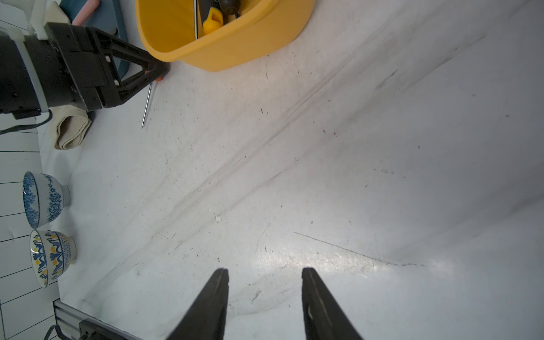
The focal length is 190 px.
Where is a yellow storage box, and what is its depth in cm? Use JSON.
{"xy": [271, 23], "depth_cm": 13.3}
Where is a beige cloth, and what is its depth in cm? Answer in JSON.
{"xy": [70, 122], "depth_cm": 35.7}
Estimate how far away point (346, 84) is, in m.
0.155
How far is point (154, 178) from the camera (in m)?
0.288
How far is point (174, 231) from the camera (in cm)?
27.3
